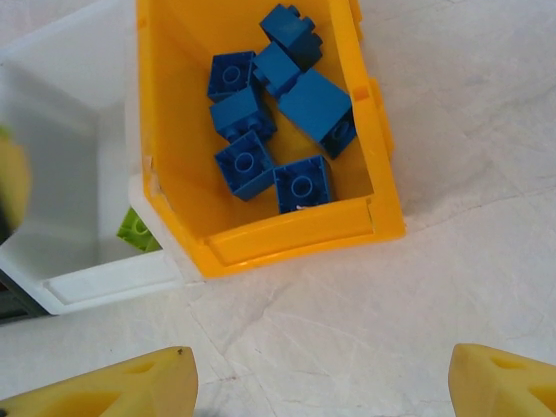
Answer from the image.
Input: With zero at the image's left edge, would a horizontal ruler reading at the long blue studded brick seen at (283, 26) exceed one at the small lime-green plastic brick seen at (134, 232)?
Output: yes
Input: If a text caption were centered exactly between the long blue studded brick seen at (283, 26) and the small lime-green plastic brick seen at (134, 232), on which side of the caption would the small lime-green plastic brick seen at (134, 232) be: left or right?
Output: left
